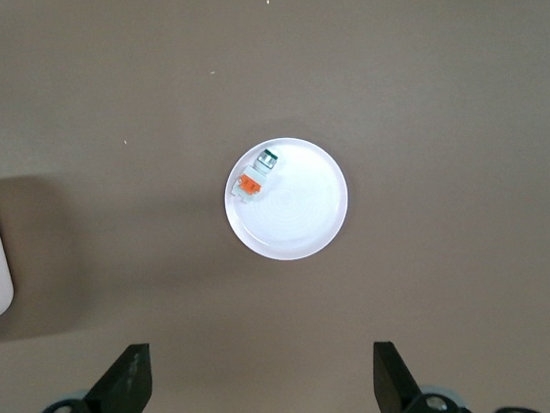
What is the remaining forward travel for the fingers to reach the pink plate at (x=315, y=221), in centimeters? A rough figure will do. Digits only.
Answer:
43
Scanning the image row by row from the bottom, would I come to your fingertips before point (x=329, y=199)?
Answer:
yes
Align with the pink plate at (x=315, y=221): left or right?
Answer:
right
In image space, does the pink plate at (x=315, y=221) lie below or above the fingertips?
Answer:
above
